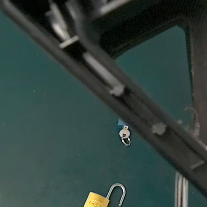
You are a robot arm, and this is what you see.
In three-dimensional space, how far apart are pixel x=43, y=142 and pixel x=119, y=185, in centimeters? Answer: That's roughly 11.0 centimeters.
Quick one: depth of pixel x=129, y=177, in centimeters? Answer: 36.1 centimeters.
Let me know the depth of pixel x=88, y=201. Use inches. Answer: Its depth is about 13.1 inches.
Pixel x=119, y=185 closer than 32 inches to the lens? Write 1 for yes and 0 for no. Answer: 1
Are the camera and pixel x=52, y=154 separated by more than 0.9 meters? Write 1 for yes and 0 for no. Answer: 0
